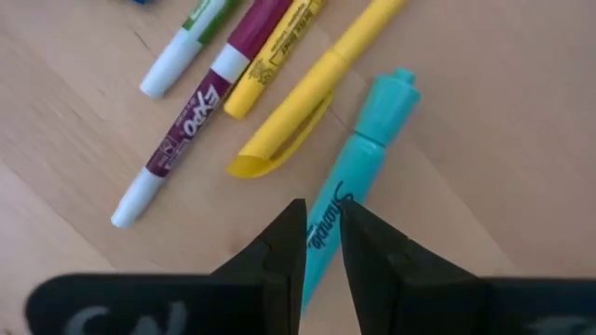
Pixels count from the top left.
Gripper fixed: must the yellow marker seen at (265, 152) move left to align with it? -> No.
Which vertical direction in the frame moves the gripper away from the green marker seen at (196, 26)? -> Down.
In this frame, does nudging the gripper right put more distance between it and the teal marker seen at (394, 97)? -> No.
If the gripper has to get closer to the yellow marker seen at (265, 152), which way should it move vertically in the image, down or up? -> Up.
Which horizontal direction does the teal marker seen at (394, 97) take toward the green marker seen at (196, 26) in this image, right or left? -> Left.
To reach the green marker seen at (196, 26), which vertical direction in the picture must the teal marker seen at (394, 97) travel? -> Up.
